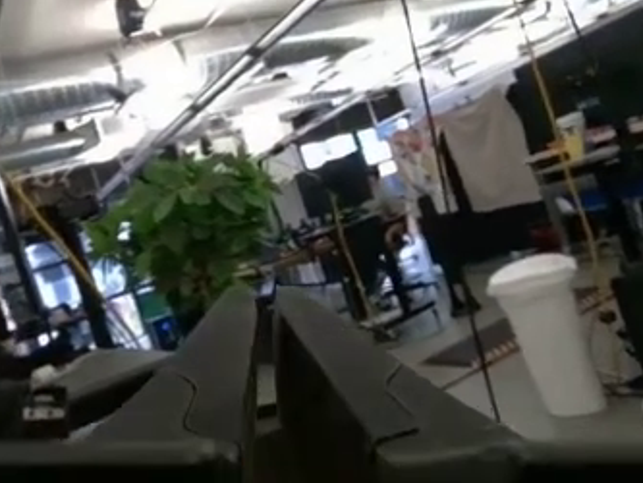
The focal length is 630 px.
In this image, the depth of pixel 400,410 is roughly 6.8cm.
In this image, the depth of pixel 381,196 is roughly 517.0cm.
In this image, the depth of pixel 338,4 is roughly 564.1cm.
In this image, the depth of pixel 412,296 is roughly 532.7cm.
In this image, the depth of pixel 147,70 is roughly 499.0cm.
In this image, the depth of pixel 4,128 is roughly 465.7cm.
